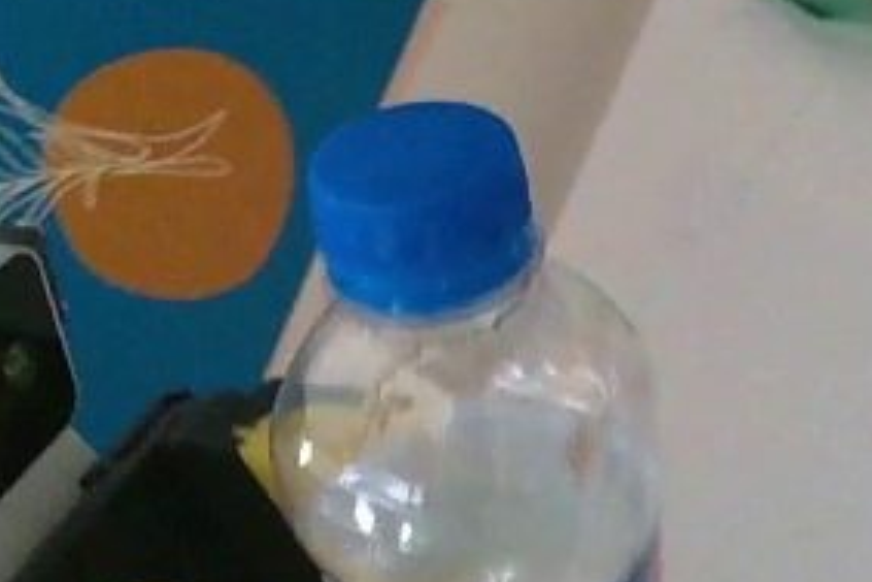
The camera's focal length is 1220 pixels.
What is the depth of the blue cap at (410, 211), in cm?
16.9
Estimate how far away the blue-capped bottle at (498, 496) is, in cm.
18.9
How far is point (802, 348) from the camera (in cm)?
62.5
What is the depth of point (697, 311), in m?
0.701
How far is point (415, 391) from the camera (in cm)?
17.2
